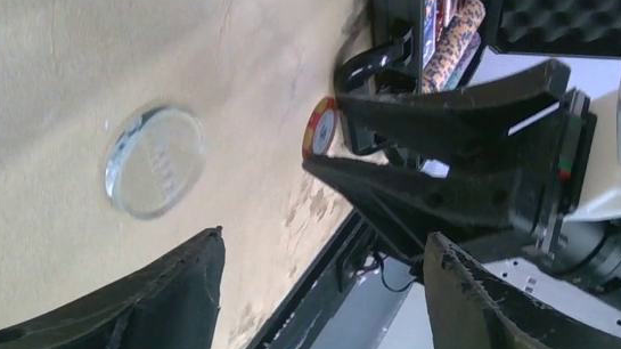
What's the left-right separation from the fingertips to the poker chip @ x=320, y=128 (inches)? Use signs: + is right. -0.3
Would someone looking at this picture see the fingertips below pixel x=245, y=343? no
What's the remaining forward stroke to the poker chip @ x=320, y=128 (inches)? 4.4
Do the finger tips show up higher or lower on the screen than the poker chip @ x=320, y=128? lower
